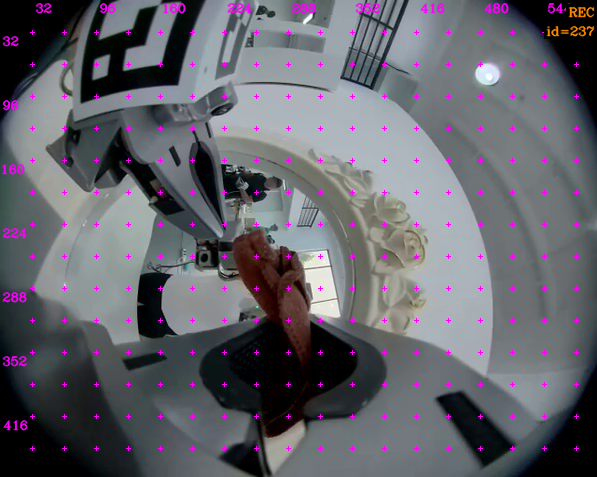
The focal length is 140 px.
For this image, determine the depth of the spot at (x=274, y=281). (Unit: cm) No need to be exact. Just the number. 10
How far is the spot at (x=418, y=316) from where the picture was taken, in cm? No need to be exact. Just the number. 10
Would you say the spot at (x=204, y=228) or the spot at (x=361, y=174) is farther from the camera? spot at (x=361, y=174)
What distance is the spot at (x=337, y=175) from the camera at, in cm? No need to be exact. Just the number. 18
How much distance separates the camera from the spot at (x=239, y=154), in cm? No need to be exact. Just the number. 23
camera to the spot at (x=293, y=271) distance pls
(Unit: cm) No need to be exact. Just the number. 10
